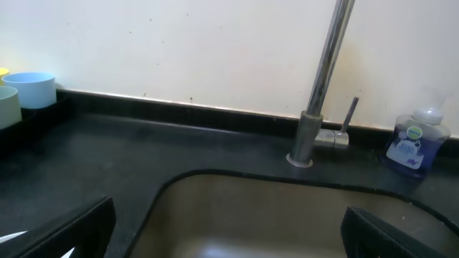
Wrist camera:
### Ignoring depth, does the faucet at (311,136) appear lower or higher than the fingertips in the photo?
Higher.

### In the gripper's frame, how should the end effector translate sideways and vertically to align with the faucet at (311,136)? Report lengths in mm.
Right 136 millimeters, down 121 millimeters.

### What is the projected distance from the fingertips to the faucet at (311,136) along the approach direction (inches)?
Roughly 11.1 inches.

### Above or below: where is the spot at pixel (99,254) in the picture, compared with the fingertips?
Below.

